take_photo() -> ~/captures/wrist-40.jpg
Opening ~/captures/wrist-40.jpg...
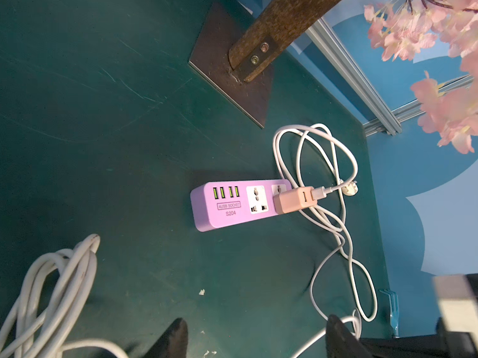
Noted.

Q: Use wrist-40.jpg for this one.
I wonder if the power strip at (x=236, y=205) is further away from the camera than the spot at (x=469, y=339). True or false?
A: True
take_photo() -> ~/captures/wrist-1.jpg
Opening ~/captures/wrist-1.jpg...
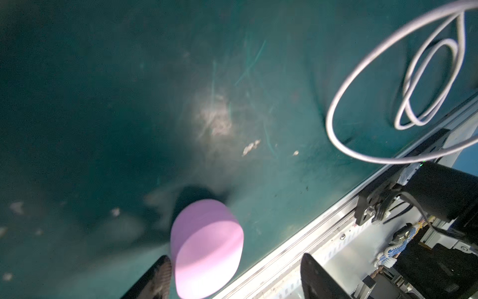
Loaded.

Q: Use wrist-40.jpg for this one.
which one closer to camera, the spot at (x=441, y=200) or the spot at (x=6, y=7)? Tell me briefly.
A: The spot at (x=6, y=7) is nearer.
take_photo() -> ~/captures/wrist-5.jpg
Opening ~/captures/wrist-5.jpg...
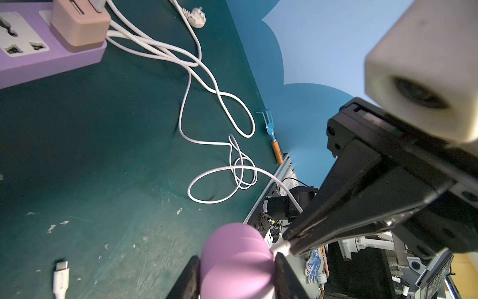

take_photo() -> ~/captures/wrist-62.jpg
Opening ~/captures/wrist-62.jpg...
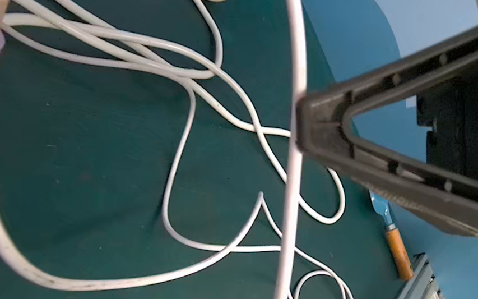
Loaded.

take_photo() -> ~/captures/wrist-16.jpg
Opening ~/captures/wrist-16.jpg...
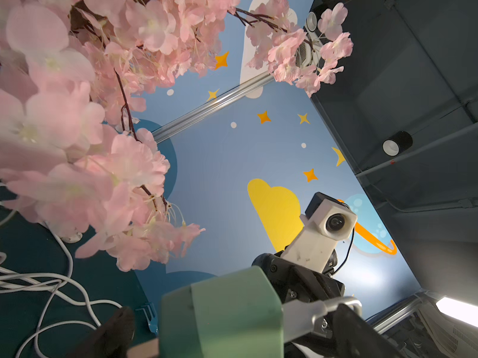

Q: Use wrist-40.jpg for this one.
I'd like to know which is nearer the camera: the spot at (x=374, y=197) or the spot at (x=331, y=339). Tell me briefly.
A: That's the spot at (x=331, y=339).
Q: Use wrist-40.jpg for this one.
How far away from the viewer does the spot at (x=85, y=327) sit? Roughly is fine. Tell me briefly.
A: It's 7 inches away.
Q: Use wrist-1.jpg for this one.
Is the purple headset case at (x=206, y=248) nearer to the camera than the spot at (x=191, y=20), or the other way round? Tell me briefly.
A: The spot at (x=191, y=20).
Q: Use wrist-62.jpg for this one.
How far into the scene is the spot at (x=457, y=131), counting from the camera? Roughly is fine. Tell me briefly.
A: Depth: 5 inches.
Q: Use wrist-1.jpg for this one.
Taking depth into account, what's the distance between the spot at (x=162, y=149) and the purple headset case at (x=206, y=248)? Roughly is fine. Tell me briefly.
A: Estimated: 2 inches.
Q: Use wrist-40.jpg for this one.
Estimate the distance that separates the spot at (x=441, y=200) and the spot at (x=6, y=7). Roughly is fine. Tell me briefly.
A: Straight line: 33 inches.
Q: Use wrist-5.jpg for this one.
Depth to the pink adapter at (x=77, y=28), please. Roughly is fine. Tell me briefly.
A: The depth is 6 inches.
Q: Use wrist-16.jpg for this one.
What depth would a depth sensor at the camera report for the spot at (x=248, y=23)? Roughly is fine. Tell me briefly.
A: Looks like 13 inches.
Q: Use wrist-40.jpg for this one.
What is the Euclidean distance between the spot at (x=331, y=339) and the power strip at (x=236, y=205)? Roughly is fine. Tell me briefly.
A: Close to 7 inches.
